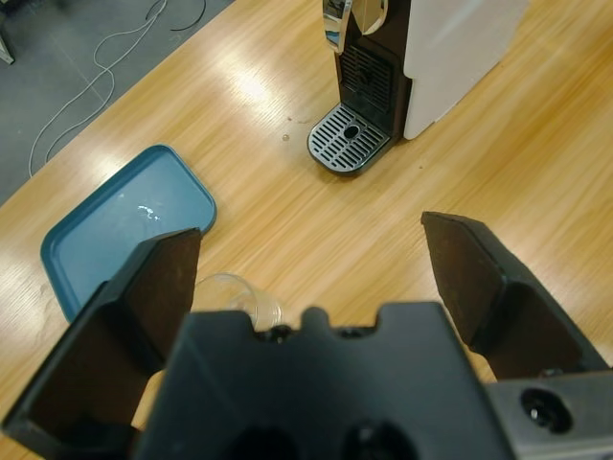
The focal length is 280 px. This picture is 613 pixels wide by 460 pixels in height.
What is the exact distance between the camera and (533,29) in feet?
1.193

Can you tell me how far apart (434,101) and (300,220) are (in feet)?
0.652

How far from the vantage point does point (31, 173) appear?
156.3cm

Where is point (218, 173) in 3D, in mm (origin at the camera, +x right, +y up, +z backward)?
(-129, 102, -390)

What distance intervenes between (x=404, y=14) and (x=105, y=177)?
44.2 cm

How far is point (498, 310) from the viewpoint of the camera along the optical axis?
78 millimetres

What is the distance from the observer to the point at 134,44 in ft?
5.579

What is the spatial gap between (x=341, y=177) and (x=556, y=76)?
290 mm

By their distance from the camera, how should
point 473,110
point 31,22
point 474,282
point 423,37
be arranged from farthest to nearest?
point 31,22 → point 473,110 → point 423,37 → point 474,282

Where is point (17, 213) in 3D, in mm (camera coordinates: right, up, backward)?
(-469, 56, -439)

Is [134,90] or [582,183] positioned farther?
[134,90]

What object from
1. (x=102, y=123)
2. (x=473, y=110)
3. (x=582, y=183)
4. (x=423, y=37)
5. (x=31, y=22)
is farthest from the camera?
(x=31, y=22)

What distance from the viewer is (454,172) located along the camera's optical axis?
0.329 m

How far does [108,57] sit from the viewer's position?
1.714 m

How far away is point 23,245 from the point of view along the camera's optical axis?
41.8 centimetres

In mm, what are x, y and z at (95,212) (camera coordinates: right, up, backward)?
(-314, 52, -408)

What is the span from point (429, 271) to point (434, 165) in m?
0.129

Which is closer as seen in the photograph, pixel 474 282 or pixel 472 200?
pixel 474 282

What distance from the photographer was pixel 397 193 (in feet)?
1.098

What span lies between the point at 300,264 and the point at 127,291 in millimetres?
259

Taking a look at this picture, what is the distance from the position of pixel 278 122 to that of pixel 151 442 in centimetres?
41.1

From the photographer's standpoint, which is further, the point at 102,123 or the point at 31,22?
the point at 31,22

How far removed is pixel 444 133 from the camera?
13.58 inches
